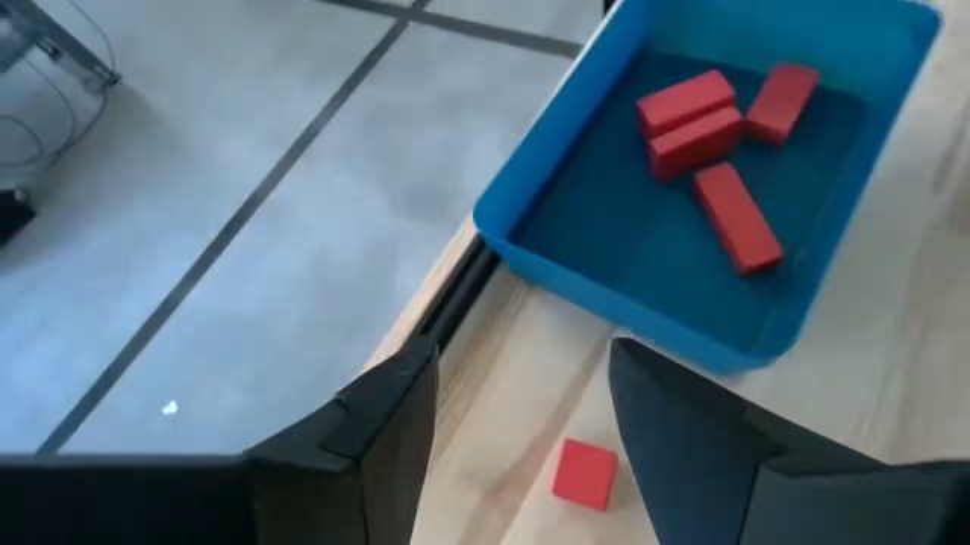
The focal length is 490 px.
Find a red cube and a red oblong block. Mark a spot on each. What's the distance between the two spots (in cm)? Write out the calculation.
Red cube: at (587, 462), depth ≈ 25.8 cm
Red oblong block: at (749, 241), depth ≈ 30.2 cm
Gap in the image plane ≈ 16.2 cm
Depth gap = 30.2 - 25.8 = 4.4 cm
Distance = √(gap in the image plane² + depth gap²) = √(16.2² + 4.4²) = 16.8 cm
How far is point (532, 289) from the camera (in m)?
0.34
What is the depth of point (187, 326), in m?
1.56
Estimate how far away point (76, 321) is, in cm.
169.7
